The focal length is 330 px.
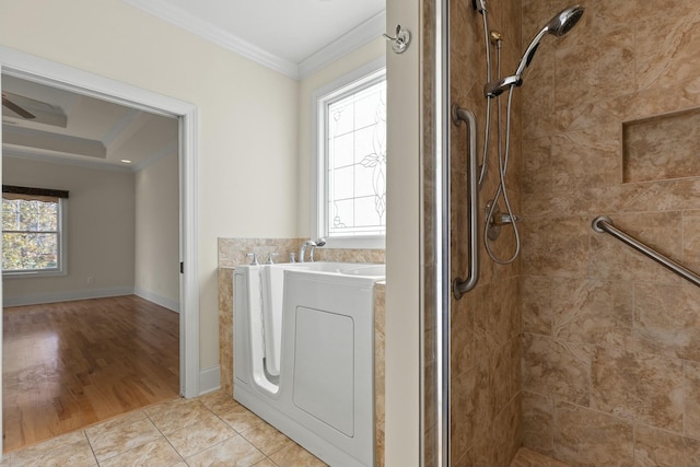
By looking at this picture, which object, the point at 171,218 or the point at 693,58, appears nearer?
the point at 693,58

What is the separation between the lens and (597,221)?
4.54 ft

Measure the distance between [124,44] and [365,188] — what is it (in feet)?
5.69

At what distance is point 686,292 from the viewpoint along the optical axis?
1.22 m

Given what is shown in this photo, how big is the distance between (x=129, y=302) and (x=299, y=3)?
209 inches

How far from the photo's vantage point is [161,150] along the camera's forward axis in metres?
4.90

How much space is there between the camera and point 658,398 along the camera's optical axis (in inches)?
50.1

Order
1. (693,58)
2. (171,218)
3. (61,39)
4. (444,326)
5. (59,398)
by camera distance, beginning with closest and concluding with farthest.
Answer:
1. (444,326)
2. (693,58)
3. (61,39)
4. (59,398)
5. (171,218)

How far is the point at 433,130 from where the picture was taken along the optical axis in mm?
938

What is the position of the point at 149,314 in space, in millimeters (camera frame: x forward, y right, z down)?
(4496, -2758, 1112)

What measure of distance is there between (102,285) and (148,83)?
5282mm

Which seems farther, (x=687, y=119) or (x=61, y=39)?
(x=61, y=39)

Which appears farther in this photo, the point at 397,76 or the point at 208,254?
the point at 208,254

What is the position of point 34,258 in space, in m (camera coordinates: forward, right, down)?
(5.20, -5.02, 0.40)

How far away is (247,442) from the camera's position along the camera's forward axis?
165 cm

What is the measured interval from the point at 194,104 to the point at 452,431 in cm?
236

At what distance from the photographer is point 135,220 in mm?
6121

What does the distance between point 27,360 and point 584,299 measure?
4.05m

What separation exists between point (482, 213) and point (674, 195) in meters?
0.76

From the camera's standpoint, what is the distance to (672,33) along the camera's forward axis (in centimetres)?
123

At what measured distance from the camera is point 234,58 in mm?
2477

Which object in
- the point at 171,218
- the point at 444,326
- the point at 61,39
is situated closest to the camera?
the point at 444,326

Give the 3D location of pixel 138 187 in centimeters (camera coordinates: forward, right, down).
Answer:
(600, -388, -84)
